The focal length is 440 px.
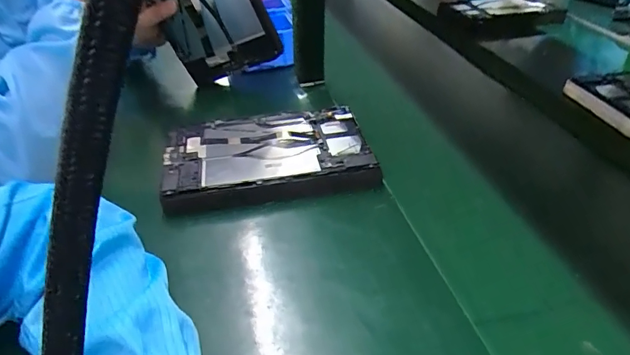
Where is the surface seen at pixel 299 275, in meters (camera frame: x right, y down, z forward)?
(-0.014, 0.089, 0.399)

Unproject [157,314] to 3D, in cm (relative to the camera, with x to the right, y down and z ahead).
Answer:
(-10.7, 9.3, 29.7)

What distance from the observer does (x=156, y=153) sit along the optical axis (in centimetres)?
75.1

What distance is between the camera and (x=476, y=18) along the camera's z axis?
97.6cm

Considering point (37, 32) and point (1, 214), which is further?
point (37, 32)

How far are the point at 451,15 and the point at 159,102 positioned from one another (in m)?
0.663

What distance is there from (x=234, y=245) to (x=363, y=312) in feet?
0.480

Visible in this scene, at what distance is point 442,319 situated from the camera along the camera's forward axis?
0.355m

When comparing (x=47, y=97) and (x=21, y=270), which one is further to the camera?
(x=47, y=97)

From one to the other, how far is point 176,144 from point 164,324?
0.288m

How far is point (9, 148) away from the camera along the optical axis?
436 millimetres

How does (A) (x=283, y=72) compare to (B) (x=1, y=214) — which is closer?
(B) (x=1, y=214)

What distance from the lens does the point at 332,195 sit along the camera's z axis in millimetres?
490

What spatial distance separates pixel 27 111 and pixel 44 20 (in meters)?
0.109

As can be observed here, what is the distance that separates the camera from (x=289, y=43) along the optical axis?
734 millimetres

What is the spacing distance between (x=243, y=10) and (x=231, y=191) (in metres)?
0.300

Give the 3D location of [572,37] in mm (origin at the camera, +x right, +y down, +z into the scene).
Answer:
(729, -395, 1230)

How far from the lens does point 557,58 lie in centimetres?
127.2

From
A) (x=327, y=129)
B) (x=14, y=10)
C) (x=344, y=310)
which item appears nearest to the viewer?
(x=344, y=310)

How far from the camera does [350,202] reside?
0.483 metres

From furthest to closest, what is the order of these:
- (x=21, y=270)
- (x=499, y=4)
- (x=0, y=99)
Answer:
(x=499, y=4) → (x=0, y=99) → (x=21, y=270)

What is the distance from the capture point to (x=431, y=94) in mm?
972

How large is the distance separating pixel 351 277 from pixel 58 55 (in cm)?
37.6
